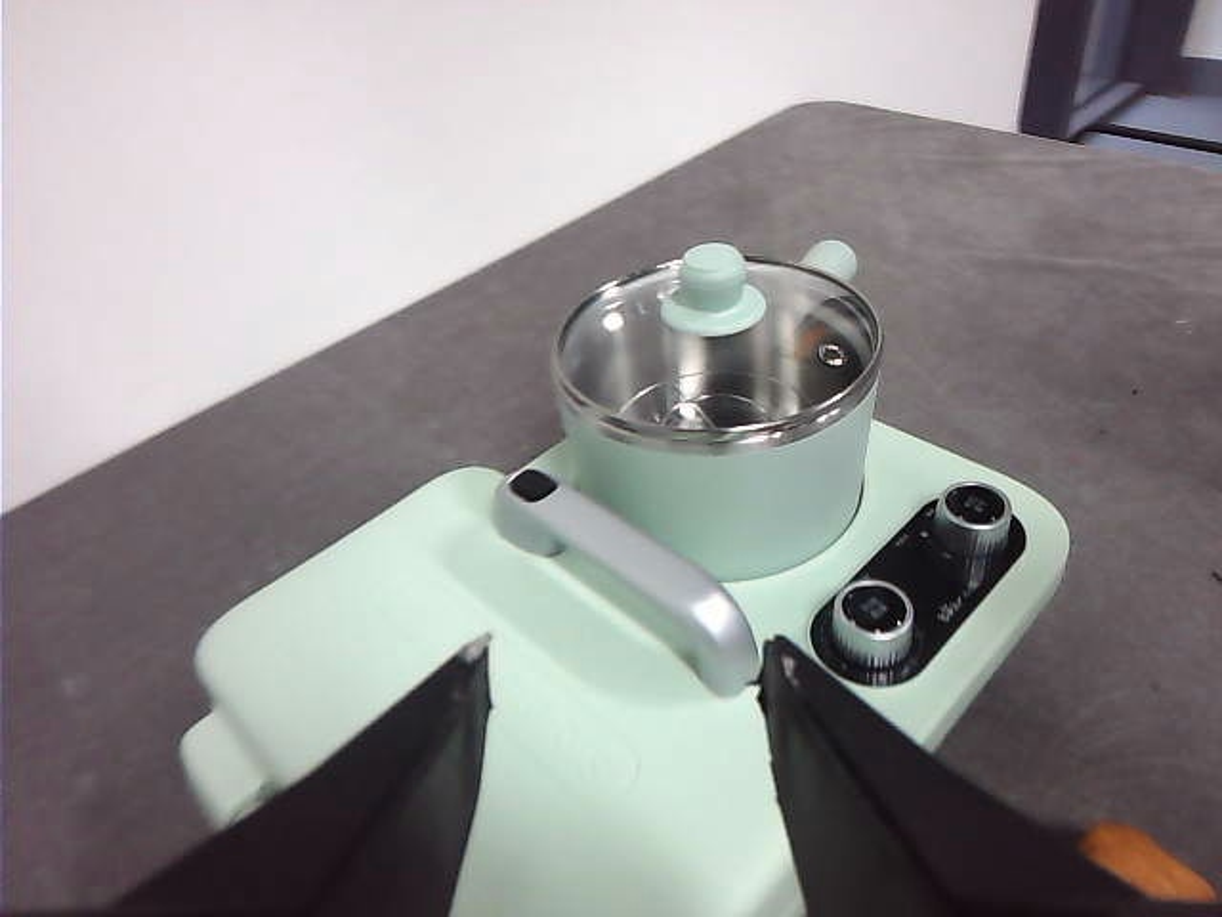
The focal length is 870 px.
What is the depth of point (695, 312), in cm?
40.5
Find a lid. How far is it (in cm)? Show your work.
Position in the image: (766, 383)
Opposite edges: (556, 345), (881, 345)
Apparent size = 881 − 556 = 325 px
Real size ≈ 15.5 cm
Depth = focal length × real size ÷ apparent size = 870 × 15.5 ÷ 325 = 41.5 cm
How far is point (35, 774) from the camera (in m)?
0.440
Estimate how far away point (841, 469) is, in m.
0.399
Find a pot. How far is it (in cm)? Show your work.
Position in the image: (673, 449)
Opposite edges: (560, 411), (871, 411)
Apparent size = 871 − 560 = 311 px
Real size ≈ 14.3 cm
Depth = focal length × real size ÷ apparent size = 870 × 14.3 ÷ 311 = 40.0 cm
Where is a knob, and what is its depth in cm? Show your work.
Position in the image: (871, 610)
Opposite edges: (869, 667), (875, 580)
Apparent size = √((875 − 869)² + (667 − 580)²) = 87 px
Real size ≈ 3.8 cm
Depth = focal length × real size ÷ apparent size = 870 × 3.8 ÷ 87 = 38.0 cm
